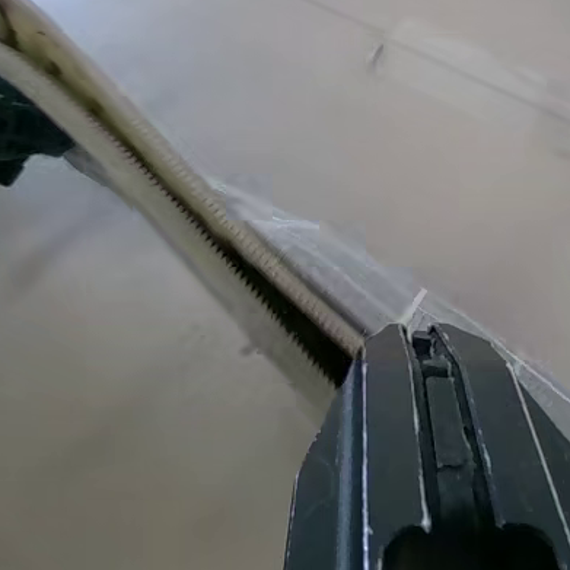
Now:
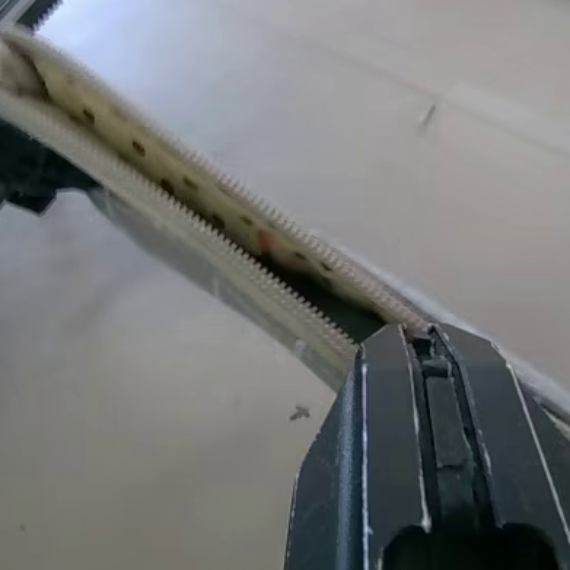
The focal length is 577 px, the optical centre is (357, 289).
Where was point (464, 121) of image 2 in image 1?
[411, 62]
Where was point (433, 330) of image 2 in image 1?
on the gripper
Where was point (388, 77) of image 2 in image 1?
[333, 15]
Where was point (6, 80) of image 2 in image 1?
moved
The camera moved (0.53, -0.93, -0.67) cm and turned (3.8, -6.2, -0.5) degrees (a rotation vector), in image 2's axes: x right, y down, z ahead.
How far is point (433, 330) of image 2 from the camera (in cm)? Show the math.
Same point in image 1: it moves with the camera, so can't triangulate
Depth: about 9.1 cm
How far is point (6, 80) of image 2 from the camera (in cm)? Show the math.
Same point in image 1: it moved, so can't triangulate
Depth: about 11.5 cm
